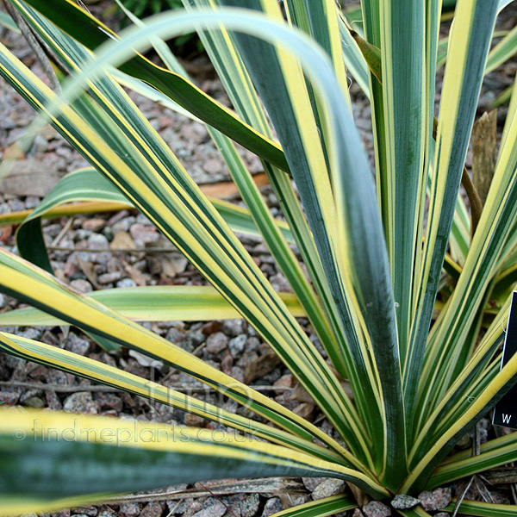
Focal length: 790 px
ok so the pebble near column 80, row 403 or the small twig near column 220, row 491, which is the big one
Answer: The small twig, in real size.
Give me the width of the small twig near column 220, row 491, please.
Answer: Something like 0.8cm.
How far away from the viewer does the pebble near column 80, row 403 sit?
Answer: 61.2cm.
